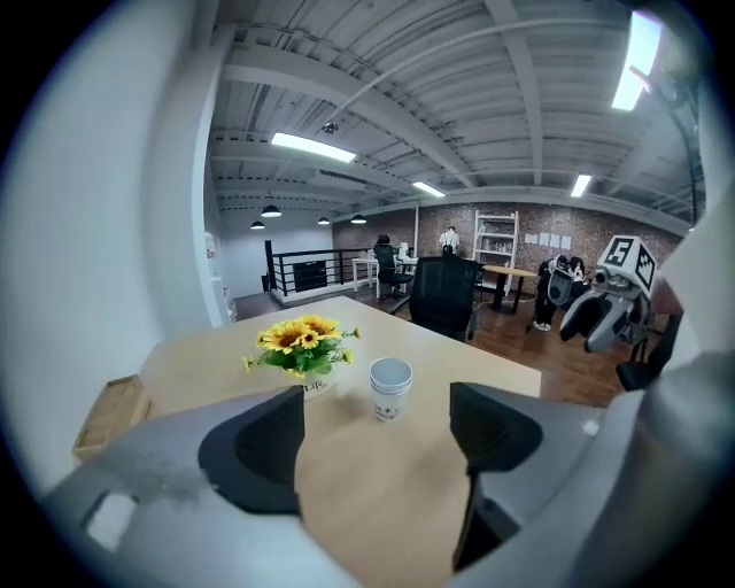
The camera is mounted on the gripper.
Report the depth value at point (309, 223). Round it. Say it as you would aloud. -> twenty feet
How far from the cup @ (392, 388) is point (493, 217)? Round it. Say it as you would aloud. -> fifteen feet
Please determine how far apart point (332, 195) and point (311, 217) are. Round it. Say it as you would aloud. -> six feet
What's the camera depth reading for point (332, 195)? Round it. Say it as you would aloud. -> fifteen feet
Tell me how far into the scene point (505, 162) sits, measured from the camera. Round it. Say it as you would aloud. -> eight feet
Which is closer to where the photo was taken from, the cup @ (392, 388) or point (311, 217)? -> the cup @ (392, 388)
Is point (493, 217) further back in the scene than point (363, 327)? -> yes
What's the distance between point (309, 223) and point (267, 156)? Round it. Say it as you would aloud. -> thirteen feet
